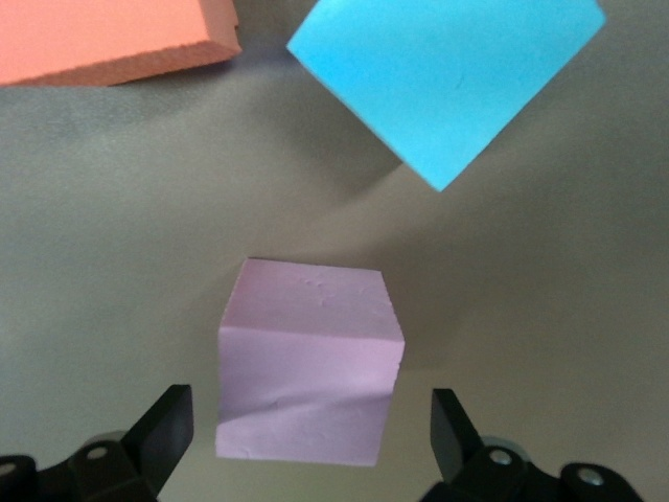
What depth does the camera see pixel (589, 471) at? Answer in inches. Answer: The depth of pixel (589, 471) is 3.8 in.
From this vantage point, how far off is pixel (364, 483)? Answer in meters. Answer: In this image, the depth of pixel (364, 483) is roughly 0.245 m.
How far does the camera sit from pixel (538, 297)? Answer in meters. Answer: The camera is separated from pixel (538, 297) by 0.200 m.
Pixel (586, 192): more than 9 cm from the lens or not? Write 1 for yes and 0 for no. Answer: 1
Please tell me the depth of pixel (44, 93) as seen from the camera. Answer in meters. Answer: Seen from the camera, pixel (44, 93) lies at a depth of 0.159 m.
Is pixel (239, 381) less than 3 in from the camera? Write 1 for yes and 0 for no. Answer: 0
